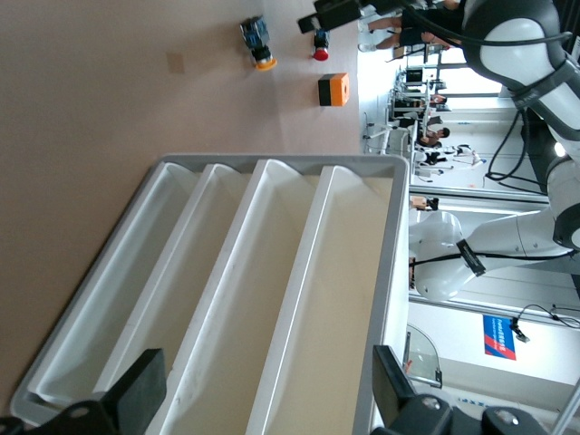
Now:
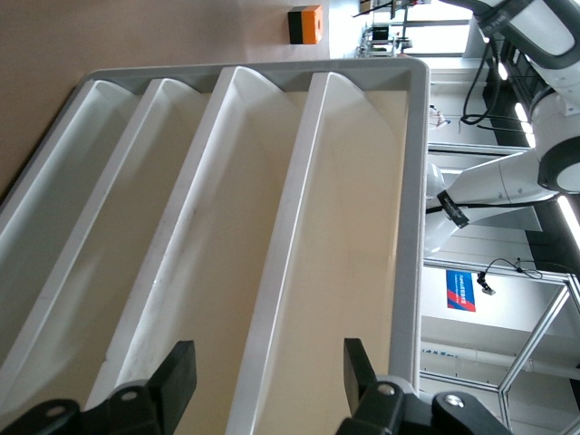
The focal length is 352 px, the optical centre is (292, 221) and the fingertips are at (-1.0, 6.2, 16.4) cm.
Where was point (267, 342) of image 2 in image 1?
[278, 365]
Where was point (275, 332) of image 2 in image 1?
[284, 360]
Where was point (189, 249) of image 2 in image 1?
[229, 294]
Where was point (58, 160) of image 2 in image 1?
[139, 224]
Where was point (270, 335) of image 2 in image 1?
[280, 360]
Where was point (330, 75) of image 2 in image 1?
[335, 168]
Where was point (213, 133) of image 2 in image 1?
[250, 209]
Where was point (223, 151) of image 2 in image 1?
[256, 220]
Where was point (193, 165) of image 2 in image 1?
[235, 233]
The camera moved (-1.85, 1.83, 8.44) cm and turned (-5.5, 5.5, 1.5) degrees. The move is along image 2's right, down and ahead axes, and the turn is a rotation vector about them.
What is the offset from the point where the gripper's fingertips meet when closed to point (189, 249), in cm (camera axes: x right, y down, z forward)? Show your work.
Match in image 1: (229, 294)
Lens distortion: small
Without the rotation = (229, 294) rotated by (5.5, -5.5, -1.5) degrees = (196, 263)
Parallax in y = 263 - 249 = 14 px
Pixels from centre = 263 - 221 = 42 px
Depth = (focal length * move down - pixels from centre * move ahead) / parallax = (352 * 1.83 - 42 * 8.44) / 14 = (644.16 - 354.48) / 14 = 289.68 / 14 = 20.7 cm
Right of the camera = (x - centre x) * depth / focal length = (189 - 292) * 20.7 / 352 = -6.1 cm
Down from the camera = (y - centre y) * depth / focal length = (249 - 221) * 20.7 / 352 = 1.6 cm
From the fingertips = (right, down, depth) - fingertips = (-6.1, 1.6, 20.7) - (-1.0, 6.2, 16.4) = (-5.1, -4.6, 4.3) cm
Between the fingers? no
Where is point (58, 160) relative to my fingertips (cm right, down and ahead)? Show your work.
Match in image 1: (139, 224)
Lens distortion: small
Without the rotation = (139, 224) rotated by (5.5, -5.5, -1.5) degrees = (96, 194)
Parallax in x = 96 - 58 = 38 px
Pixels from centre = 96 - 292 = -196 px
Depth = (focal length * move right - pixels from centre * move ahead) / parallax = (352 * (-1.85) - (-196) * 8.44) / 38 = (-651.2 - (-1654.24)) / 38 = 1003.04 / 38 = 26.4 cm
Right of the camera ≈ -17.8 cm
Down from the camera ≈ -4.6 cm
From the fingertips = (right, down, depth) - fingertips = (-17.8, -4.6, 26.4) - (-1.0, 6.2, 16.4) = (-16.8, -10.8, 10.0) cm
Between the fingers? no
